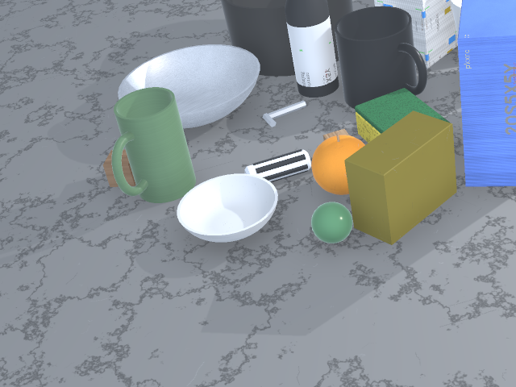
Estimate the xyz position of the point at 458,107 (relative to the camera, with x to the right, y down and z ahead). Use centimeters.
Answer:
(22.7, -9.7, 106.5)

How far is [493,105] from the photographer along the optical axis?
0.88 metres

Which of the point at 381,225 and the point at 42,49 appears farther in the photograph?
the point at 42,49

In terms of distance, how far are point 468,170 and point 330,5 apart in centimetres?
33.3

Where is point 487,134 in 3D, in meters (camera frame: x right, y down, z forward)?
(0.220, -0.057, 0.899)

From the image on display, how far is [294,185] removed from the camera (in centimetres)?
99.5

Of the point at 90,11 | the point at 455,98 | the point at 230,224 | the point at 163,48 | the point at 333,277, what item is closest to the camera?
the point at 333,277

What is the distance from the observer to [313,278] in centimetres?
86.8

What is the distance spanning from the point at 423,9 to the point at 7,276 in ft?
1.84

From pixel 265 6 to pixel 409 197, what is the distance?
51.8cm

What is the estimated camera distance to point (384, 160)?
859 millimetres

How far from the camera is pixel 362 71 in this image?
106.1 cm

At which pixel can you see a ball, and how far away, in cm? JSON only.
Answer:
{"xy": [331, 222], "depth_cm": 87.9}

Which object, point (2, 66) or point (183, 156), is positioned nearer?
point (183, 156)

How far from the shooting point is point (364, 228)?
90.6 centimetres

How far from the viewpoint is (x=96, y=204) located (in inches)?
40.62

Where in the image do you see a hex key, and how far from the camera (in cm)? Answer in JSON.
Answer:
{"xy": [282, 112], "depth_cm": 111.4}

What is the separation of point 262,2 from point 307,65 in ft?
0.74

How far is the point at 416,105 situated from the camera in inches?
39.92
